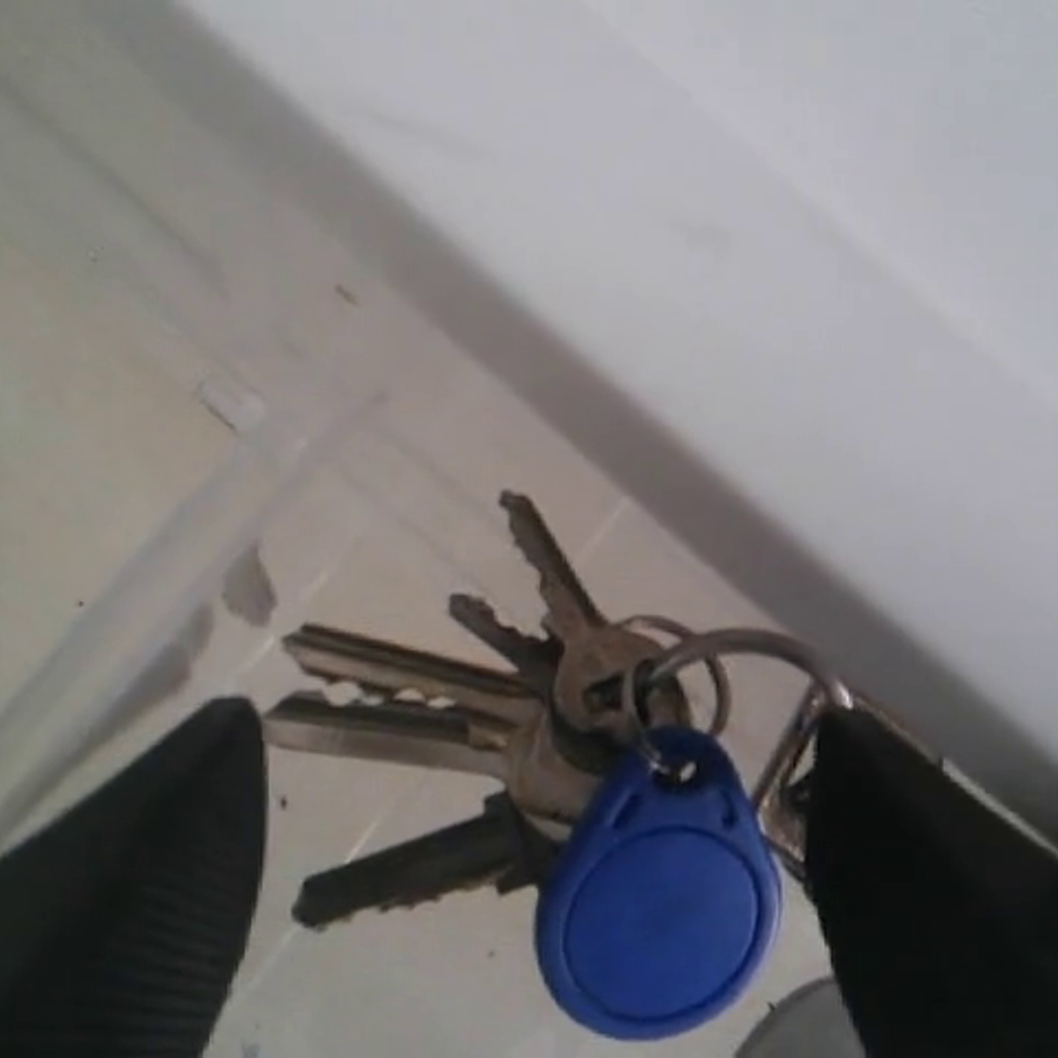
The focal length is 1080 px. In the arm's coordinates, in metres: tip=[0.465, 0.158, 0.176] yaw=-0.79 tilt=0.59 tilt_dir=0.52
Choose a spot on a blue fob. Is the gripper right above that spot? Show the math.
Blue fob: at (662, 893)
Going straight down, the gripper lands at: (540, 766)
Offset right in the image ≈ 0.012 m
Offset up in the image ≈ -0.013 m
Image right, in the arm's axes = (cos(yaw), sin(yaw)) = (cos(-0.79), sin(-0.79)) = (0.704, -0.710)
Image up, in the arm's axes = (-sin(yaw), cos(yaw)) = (0.710, 0.704)
Move = offset right × image right + offset up × image up = 0.012 × (0.704, -0.710) + (-0.013) × (0.710, 0.704) = (-0.001, -0.018) m
New position = tip + move = (0.465, 0.158) + (-0.001, -0.018) = (0.464, 0.140) m
Length of the move = √((-0.001)² + (-0.018)²) = 0.018 m
Lined up (within 0.02 m)? 0.018 < 0.02, so yes
